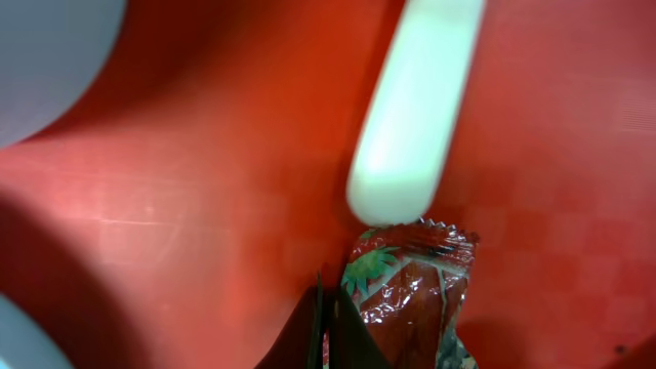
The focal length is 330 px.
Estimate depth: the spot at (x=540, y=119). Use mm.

I'd say 89 mm.

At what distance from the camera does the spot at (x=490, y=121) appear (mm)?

It's 88 mm away.

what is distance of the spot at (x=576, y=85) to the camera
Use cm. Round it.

9 cm or so.

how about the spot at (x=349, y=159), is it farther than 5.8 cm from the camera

Yes

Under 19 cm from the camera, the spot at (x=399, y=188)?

Yes

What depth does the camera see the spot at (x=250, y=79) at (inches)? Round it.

The spot at (x=250, y=79) sits about 3 in away.

